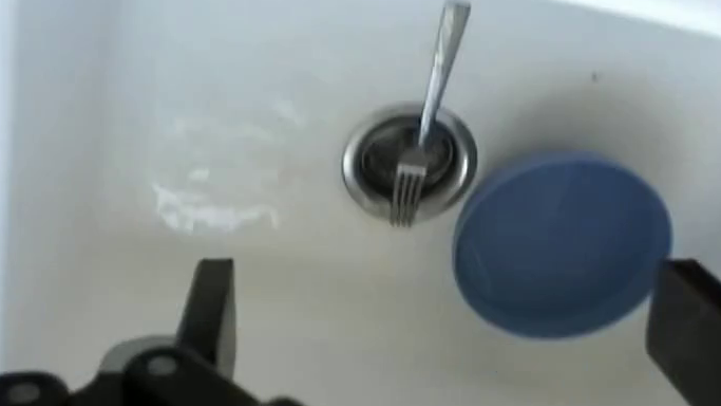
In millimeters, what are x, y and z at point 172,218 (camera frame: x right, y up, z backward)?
(-122, -10, -493)

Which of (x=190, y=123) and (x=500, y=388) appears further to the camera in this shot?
(x=500, y=388)

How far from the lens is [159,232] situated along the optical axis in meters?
0.496

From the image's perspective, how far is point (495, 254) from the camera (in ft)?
1.697

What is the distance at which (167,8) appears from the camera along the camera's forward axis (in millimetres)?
420

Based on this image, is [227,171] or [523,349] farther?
[523,349]

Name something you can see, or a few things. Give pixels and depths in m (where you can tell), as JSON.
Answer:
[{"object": "blue bowl", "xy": [565, 246]}, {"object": "drain", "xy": [381, 150], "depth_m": 0.480}, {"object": "fork", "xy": [429, 121], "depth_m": 0.472}]

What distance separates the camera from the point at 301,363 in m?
0.559

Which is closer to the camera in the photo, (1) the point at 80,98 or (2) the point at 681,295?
(2) the point at 681,295

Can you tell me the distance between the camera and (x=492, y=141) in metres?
0.485

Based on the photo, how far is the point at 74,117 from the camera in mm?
410

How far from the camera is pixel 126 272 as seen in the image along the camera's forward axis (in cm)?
50.7

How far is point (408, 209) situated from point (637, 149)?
14.6 centimetres

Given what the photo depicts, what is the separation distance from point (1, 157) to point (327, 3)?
190 millimetres

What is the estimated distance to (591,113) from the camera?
480 millimetres

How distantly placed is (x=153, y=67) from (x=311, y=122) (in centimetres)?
9.8

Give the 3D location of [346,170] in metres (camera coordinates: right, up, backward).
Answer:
(-0.009, 0.020, -0.483)

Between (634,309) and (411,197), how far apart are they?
6.66 inches
